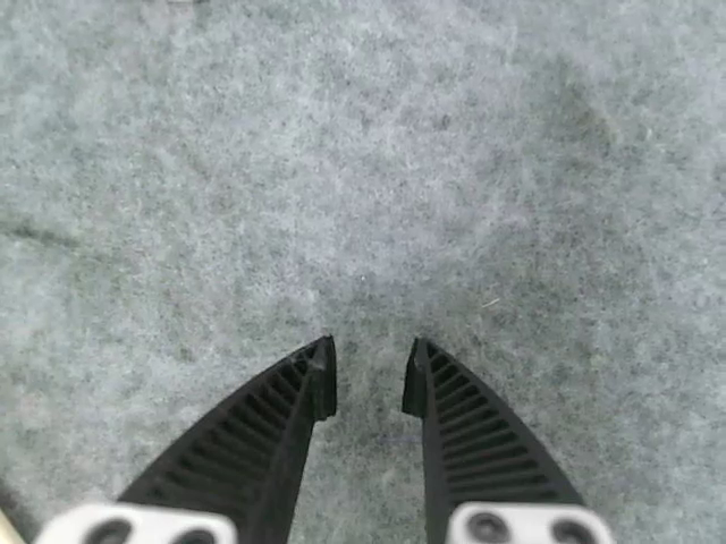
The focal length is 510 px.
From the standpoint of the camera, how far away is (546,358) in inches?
5.72

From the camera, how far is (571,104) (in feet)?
0.511

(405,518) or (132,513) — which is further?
(405,518)

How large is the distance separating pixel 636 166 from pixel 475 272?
0.197 feet

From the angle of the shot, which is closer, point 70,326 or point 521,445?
point 521,445

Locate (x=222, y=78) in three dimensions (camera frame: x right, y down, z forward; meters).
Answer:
(-0.043, -0.056, 0.148)

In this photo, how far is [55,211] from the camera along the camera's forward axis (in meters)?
0.138

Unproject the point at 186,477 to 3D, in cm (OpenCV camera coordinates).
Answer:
(-3.0, 3.3, 8.2)

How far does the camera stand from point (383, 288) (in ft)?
0.473

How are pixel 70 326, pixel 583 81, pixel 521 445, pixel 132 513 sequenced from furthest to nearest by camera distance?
pixel 583 81 → pixel 70 326 → pixel 521 445 → pixel 132 513

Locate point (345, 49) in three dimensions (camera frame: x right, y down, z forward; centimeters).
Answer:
(-0.9, -6.6, 15.2)

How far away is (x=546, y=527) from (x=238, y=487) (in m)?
0.047

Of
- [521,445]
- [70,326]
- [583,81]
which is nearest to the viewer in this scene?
[521,445]

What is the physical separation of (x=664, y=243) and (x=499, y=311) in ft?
0.179

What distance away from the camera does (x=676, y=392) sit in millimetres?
148

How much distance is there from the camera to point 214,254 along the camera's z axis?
0.141 m

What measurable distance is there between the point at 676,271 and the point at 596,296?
0.086 ft

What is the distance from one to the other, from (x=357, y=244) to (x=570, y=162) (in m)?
0.068

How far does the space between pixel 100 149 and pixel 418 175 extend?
0.089 metres

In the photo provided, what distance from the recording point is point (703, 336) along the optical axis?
0.151 metres

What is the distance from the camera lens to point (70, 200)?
0.457 feet

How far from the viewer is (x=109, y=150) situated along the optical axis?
0.142m
